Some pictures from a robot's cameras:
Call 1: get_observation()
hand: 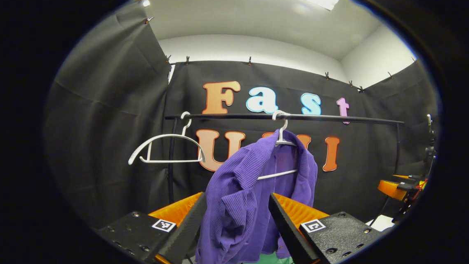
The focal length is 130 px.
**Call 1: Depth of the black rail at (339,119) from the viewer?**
11.0 inches.

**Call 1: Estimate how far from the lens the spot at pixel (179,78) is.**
38.4 inches.

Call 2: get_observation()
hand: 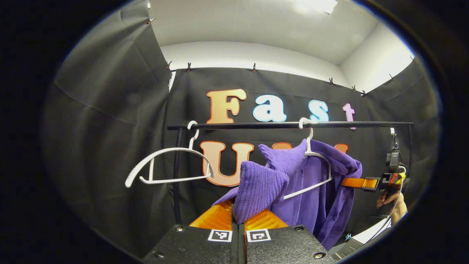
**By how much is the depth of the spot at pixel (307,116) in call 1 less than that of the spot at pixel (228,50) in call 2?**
61.4 inches.

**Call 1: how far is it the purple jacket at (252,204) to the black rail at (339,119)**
13.2 inches.

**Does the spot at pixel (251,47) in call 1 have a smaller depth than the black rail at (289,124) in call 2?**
No.

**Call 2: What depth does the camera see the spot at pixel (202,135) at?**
30.9 inches.

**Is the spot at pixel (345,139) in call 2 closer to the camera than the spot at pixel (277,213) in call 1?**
No.

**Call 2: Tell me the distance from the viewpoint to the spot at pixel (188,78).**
38.7 inches.

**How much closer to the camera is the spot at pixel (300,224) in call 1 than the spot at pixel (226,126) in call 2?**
10.7 inches.

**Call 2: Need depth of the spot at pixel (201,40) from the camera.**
77.6 inches.

